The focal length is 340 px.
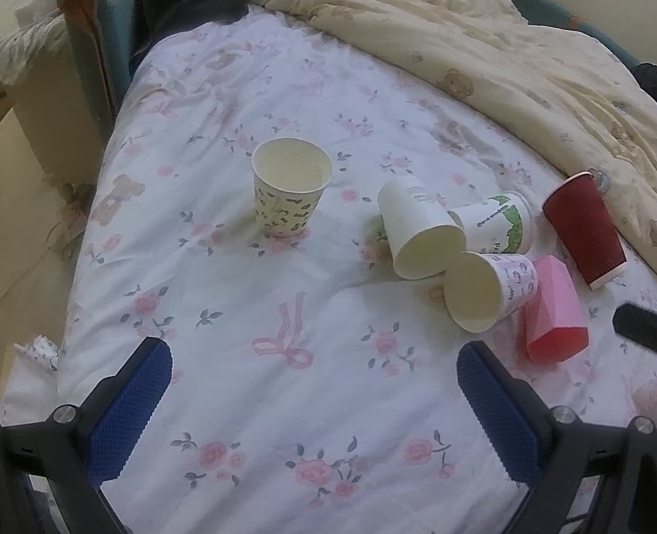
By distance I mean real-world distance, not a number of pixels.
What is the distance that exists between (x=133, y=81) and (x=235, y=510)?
0.569 meters

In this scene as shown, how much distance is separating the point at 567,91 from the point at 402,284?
0.642 metres

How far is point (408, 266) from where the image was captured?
291 mm

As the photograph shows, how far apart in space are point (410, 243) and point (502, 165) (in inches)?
10.27

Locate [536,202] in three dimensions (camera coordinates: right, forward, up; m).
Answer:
(0.280, 0.387, 0.082)

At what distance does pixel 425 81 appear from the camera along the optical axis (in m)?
0.529

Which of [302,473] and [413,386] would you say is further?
[413,386]

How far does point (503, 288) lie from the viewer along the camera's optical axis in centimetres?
24.1

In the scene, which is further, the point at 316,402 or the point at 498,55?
the point at 498,55

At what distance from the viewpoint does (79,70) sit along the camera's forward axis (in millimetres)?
351

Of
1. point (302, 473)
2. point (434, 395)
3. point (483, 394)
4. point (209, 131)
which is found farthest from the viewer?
point (209, 131)

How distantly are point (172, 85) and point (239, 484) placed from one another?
49.4cm

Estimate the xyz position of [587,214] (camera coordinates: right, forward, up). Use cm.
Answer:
(30.6, 30.9, 5.5)

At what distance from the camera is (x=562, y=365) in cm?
27.0

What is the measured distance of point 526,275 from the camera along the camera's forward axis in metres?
0.263

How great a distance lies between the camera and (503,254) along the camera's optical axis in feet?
0.995

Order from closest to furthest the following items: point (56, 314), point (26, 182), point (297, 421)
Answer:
point (297, 421)
point (56, 314)
point (26, 182)

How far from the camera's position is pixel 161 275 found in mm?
258

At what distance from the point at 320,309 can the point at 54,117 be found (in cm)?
79.9

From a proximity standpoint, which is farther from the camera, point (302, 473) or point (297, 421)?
point (297, 421)

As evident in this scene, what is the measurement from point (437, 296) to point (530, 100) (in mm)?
403

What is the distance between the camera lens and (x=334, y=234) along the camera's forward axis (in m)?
0.322

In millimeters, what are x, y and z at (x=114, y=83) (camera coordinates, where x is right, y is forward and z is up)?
(-326, 386, 276)
